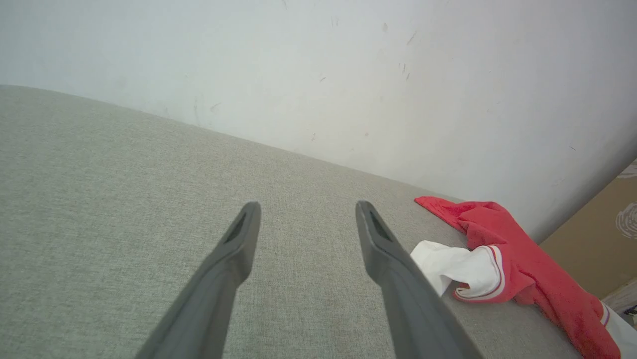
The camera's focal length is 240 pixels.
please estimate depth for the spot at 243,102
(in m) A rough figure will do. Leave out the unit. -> 0.53
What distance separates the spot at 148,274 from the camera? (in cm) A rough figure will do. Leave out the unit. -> 17
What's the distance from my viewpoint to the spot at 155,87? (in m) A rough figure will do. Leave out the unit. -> 0.49
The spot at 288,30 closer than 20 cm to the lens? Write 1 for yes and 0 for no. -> 0
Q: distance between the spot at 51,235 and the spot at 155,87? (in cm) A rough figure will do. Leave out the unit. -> 41
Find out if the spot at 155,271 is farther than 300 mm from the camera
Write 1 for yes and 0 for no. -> 0
